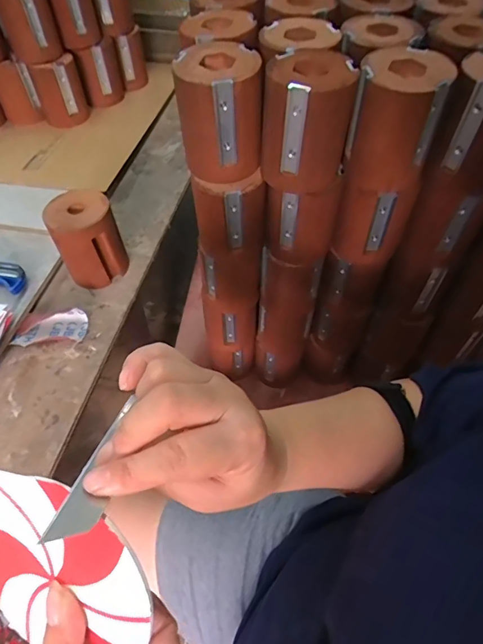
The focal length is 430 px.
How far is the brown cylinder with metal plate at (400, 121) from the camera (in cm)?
40.7
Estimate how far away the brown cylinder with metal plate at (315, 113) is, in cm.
40.5
